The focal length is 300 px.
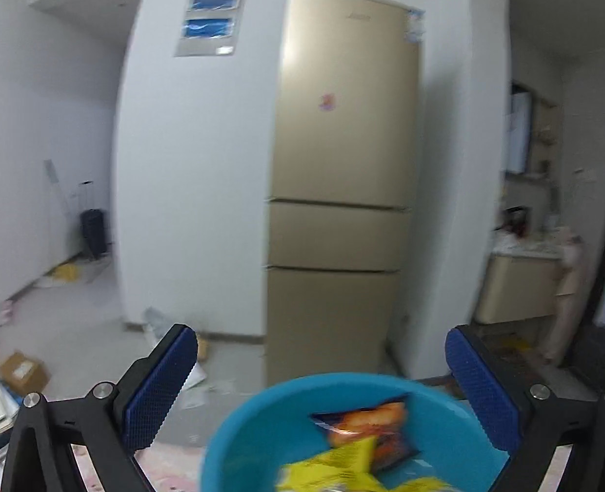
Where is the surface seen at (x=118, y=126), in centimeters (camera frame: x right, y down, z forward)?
(-103.2, -64.5, 134.0)

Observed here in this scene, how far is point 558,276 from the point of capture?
127.7 centimetres

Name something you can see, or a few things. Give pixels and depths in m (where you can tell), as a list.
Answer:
- gold fridge [342, 203]: 1.040 m
- blue plastic bowl [244, 453]: 0.277 m
- dark blue chip bag [366, 423]: 0.322 m
- cardboard box [25, 370]
- pink patterned tablecloth [166, 472]: 0.279 m
- yellow snack bag [337, 472]: 0.233 m

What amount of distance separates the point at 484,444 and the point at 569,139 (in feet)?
7.38

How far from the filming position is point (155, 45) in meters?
1.22

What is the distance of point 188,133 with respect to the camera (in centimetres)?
139.1

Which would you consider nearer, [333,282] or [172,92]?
[333,282]

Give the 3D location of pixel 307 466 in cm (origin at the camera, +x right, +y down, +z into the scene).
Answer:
(0.1, 22.7, 24.8)

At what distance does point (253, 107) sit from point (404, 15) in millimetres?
846

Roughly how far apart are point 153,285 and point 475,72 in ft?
6.55

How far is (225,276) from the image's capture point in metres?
1.63

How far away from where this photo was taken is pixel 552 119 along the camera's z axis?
4.639 ft

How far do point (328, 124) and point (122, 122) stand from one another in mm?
1178

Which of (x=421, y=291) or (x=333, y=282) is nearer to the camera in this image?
(x=333, y=282)

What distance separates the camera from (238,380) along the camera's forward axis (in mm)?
1426

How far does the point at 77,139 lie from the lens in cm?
222.8

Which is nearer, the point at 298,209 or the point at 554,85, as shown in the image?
the point at 298,209

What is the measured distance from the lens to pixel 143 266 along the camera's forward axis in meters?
1.58
